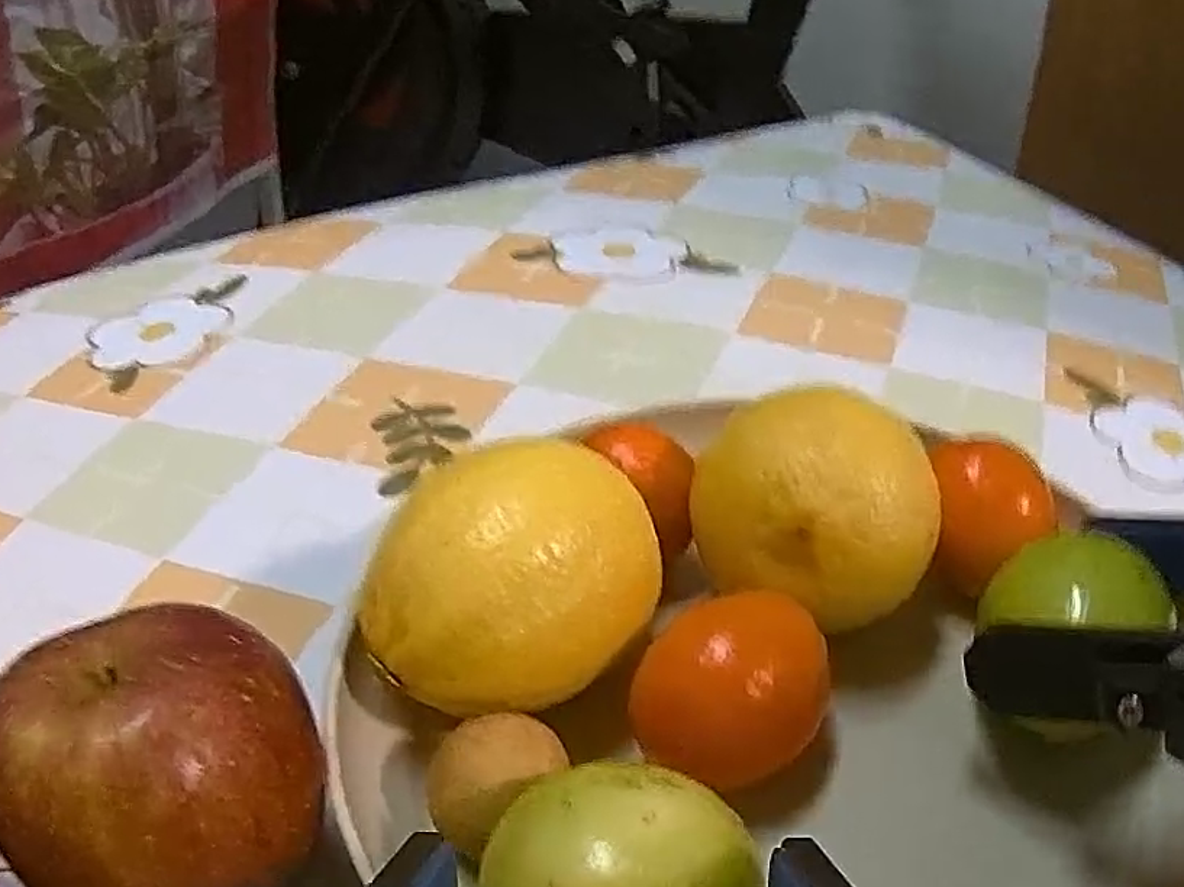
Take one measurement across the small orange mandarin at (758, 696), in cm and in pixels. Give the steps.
True size ≈ 3.7 cm
Edge pixels: (647, 646), (820, 724)
Apparent size = sqrt((820 - 647)^2 + (724 - 646)^2) = 190 px
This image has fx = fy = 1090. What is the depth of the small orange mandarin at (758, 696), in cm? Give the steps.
Depth = focal length * true size / apparent size = 1090 * 3.7 / 190 = 21.2 cm
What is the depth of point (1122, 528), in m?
0.233
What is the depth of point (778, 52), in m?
1.068
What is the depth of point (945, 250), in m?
0.434
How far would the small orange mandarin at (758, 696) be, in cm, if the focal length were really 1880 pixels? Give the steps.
Depth = focal length * true size / apparent size = 1880 * 3.7 / 190 = 36.6 cm
